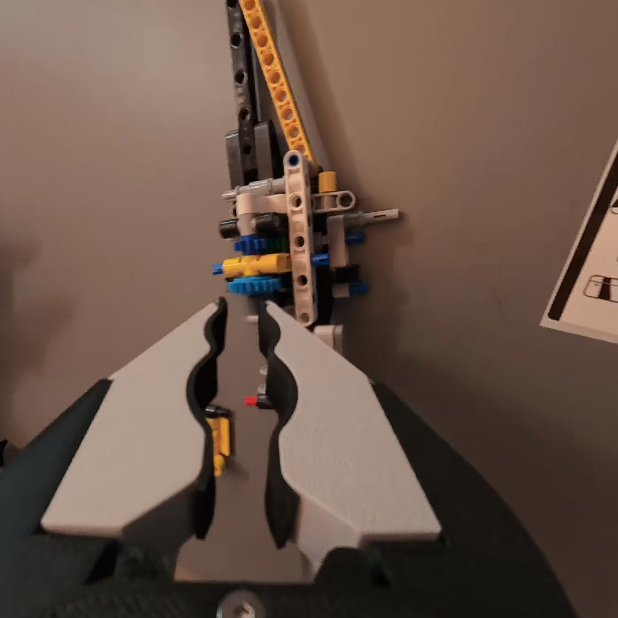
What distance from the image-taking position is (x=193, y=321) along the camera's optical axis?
0.114 meters

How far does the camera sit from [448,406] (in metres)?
0.200

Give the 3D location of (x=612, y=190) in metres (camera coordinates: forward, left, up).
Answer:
(0.174, -0.108, 0.042)

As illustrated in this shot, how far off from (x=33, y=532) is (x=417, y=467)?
6.6 cm

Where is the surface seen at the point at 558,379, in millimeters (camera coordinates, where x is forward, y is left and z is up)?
(186, -101, -31)

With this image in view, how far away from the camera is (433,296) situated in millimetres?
197

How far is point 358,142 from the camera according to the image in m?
0.199

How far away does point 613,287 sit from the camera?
177 mm

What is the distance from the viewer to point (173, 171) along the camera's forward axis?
0.231m

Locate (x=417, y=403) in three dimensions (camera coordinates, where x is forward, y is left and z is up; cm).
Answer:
(20.4, -5.0, -4.7)

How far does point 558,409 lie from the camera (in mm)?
187

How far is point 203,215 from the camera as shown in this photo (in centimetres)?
22.8

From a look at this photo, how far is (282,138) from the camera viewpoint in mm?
204

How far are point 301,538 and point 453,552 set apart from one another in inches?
1.01

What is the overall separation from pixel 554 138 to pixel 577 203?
1.02 inches
